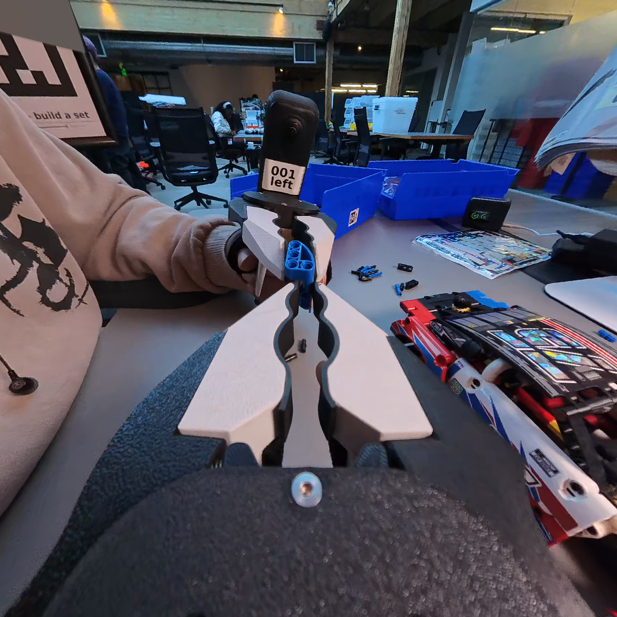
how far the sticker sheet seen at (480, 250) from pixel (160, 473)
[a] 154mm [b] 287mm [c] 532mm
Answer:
c
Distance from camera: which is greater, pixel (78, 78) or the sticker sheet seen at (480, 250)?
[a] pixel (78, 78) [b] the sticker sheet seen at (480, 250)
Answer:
a
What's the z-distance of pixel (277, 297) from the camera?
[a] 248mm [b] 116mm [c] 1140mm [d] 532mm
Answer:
b
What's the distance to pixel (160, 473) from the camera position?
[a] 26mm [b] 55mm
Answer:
b
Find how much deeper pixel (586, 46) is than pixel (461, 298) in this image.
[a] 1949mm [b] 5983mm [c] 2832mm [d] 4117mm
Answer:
c
